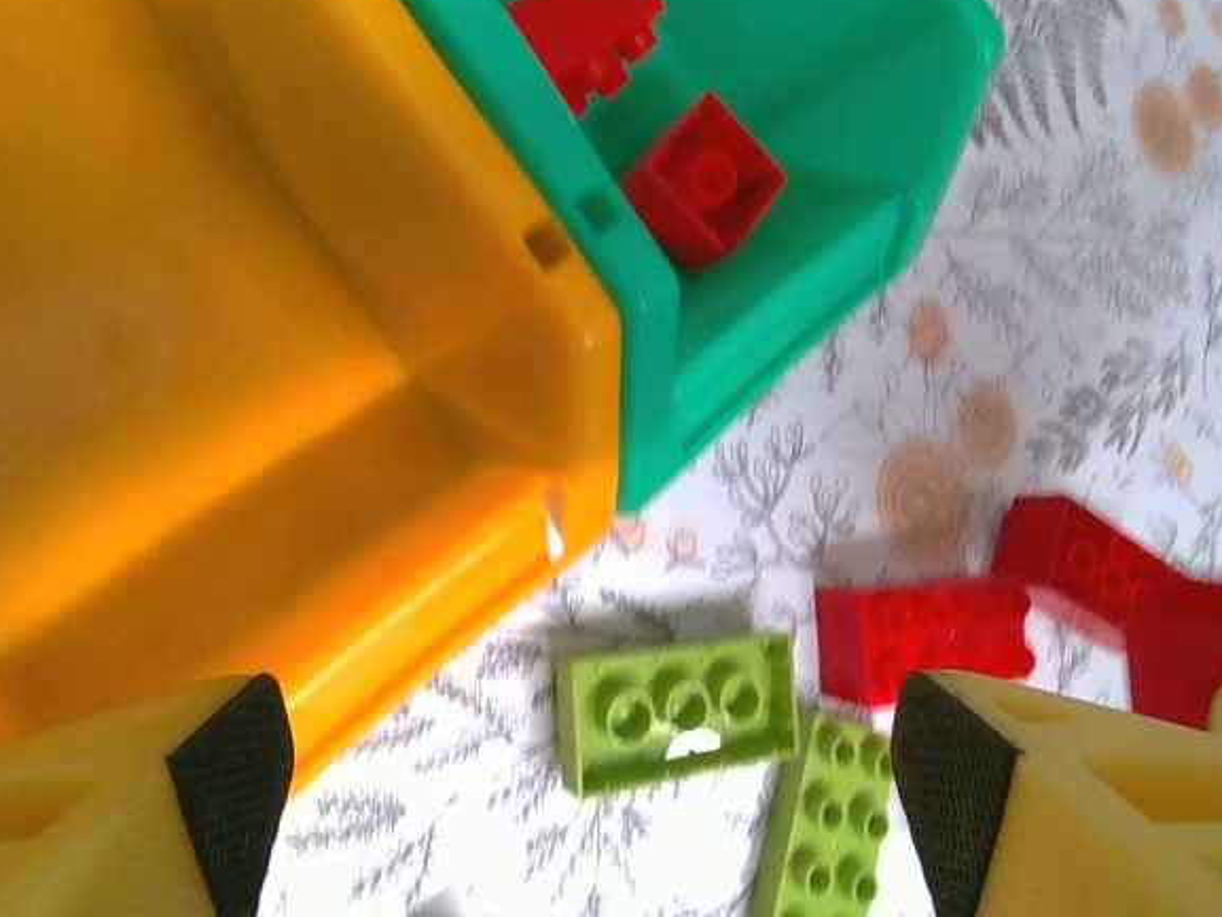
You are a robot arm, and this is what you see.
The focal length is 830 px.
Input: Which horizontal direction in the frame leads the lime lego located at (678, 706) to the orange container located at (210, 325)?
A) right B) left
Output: B
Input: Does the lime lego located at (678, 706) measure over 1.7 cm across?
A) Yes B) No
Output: A
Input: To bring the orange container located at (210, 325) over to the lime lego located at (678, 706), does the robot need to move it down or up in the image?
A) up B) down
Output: B
